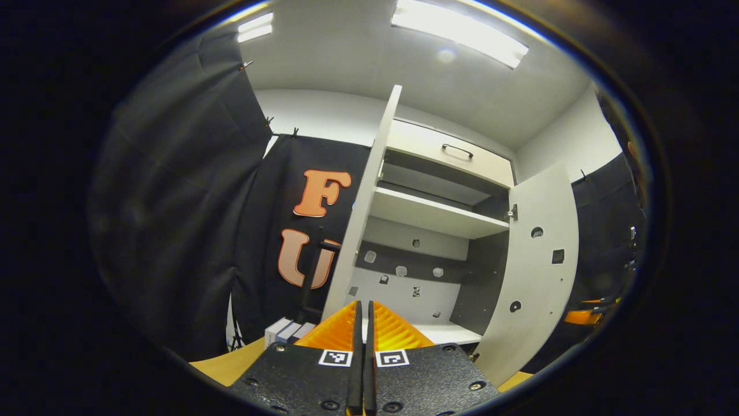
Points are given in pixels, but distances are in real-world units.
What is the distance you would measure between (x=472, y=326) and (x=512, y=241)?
106 millimetres

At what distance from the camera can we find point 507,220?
138mm

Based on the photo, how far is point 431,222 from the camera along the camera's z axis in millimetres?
169

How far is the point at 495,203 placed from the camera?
16.3 cm

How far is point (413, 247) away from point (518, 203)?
0.12m

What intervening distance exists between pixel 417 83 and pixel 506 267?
512 mm

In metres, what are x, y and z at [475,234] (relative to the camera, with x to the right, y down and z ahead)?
(0.118, 0.030, 0.178)

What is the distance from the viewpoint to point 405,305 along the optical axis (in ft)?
0.57

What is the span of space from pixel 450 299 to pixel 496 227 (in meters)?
0.11

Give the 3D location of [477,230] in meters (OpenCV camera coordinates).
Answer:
(0.111, 0.022, 0.165)

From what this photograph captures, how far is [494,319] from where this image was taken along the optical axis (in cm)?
10.5

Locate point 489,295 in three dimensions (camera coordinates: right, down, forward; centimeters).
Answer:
(11.6, 9.2, 13.1)

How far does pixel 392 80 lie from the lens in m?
0.38

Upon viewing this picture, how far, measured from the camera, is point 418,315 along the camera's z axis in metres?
0.17

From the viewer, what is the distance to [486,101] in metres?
0.35

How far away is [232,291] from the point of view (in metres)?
0.18
